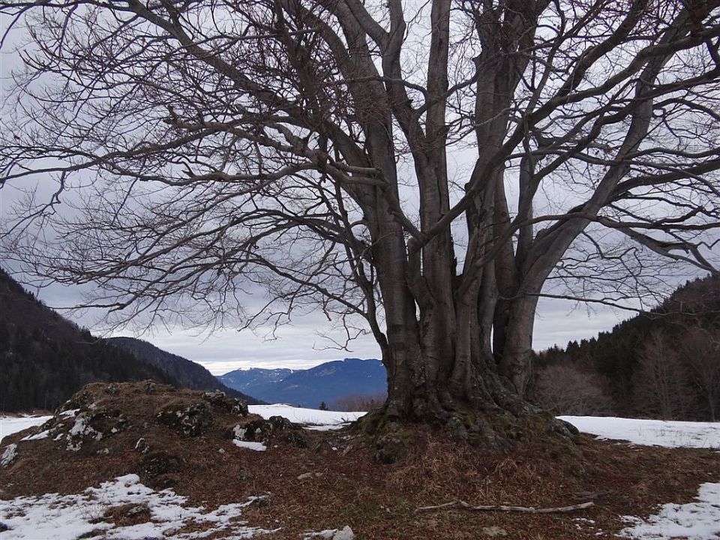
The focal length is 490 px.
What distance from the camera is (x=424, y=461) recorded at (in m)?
4.99

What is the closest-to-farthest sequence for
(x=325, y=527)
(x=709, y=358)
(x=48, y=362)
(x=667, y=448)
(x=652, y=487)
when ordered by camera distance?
(x=325, y=527)
(x=652, y=487)
(x=667, y=448)
(x=709, y=358)
(x=48, y=362)

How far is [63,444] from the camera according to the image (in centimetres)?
584

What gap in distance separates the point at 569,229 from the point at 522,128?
3122 mm

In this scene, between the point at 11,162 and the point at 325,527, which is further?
the point at 11,162

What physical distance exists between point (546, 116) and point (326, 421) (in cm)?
680

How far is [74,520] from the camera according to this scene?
13.6ft

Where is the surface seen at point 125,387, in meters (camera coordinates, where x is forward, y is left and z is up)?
(7.43, 3.59, -1.80)

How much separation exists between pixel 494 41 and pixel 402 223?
2578mm

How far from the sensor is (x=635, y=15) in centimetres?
342

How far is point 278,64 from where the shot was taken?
351cm

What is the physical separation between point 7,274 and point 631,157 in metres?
6.77

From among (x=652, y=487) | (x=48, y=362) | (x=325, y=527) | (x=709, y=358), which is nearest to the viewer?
(x=325, y=527)

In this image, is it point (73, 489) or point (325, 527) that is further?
point (73, 489)

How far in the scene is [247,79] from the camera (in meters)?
3.70

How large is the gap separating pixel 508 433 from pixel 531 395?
5.57ft

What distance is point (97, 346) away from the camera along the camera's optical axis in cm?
685

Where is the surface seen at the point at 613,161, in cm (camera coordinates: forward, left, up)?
(465, -243, 104)

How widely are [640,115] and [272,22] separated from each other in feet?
16.5

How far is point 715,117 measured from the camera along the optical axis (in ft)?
18.0

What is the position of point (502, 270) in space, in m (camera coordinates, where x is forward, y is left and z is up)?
(7.29, -2.14, -0.01)

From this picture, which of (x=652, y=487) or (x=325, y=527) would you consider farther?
(x=652, y=487)

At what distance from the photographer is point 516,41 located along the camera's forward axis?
4.66 metres
